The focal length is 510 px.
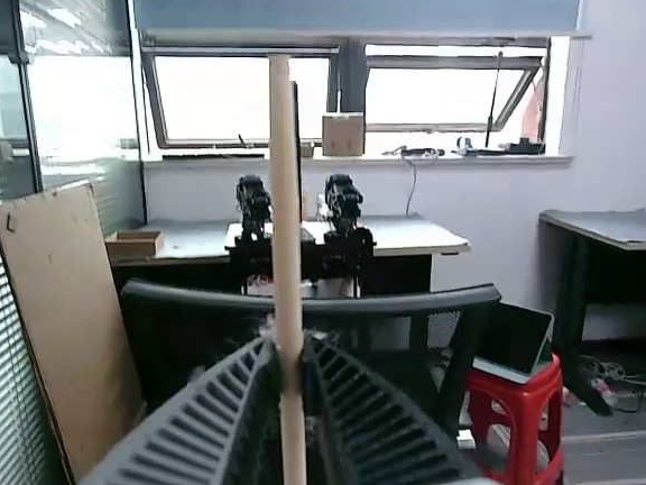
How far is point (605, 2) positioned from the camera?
2174 mm

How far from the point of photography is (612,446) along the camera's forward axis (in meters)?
1.842

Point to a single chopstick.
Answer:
(283, 200)

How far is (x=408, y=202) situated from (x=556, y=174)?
0.695 m

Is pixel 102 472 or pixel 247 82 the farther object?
pixel 247 82

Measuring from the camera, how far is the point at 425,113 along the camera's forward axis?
7.660 feet

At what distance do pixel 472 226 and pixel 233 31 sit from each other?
1351 mm

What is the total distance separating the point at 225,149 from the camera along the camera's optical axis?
227.5 centimetres

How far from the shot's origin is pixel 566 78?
2.251m

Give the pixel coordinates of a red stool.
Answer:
[510,426]

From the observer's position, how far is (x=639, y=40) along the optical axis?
7.301 ft

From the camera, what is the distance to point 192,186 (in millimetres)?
2235

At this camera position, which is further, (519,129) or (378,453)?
(519,129)

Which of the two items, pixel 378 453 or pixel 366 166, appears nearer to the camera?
pixel 378 453

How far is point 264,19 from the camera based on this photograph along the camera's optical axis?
2.011m

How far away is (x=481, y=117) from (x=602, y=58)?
0.548m

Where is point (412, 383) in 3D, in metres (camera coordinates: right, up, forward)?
(0.126, -0.199, 0.715)

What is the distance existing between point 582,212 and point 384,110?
1036mm

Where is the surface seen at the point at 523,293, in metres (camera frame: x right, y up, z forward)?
(0.965, -0.246, 2.465)
